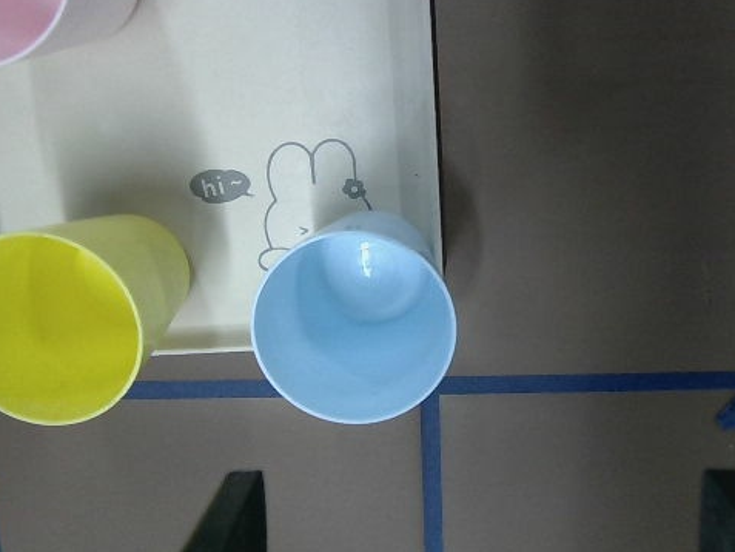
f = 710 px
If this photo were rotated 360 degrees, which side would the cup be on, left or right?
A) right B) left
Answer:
B
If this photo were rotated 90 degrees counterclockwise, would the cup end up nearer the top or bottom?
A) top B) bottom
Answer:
B
